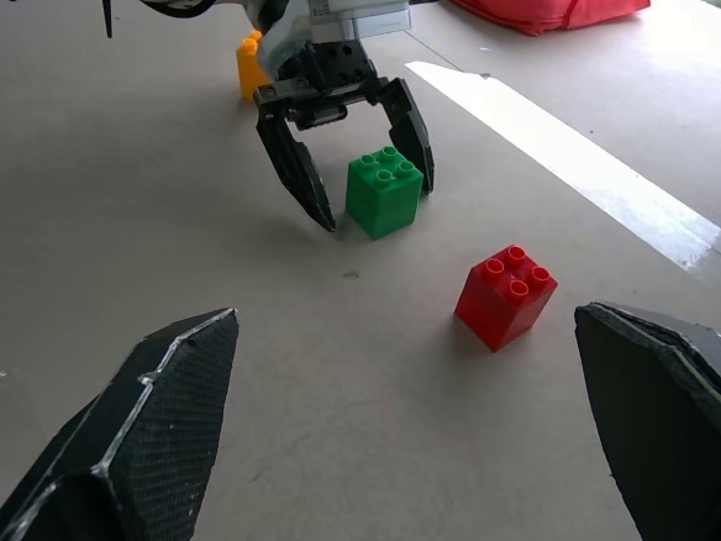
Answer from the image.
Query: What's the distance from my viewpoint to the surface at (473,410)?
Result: 9in
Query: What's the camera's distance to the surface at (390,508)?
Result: 8in
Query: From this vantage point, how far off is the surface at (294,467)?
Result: 8in
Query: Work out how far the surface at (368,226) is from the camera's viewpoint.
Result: 11in
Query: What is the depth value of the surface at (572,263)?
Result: 11in
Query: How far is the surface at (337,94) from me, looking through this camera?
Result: 11in
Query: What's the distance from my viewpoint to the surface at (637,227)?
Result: 12in
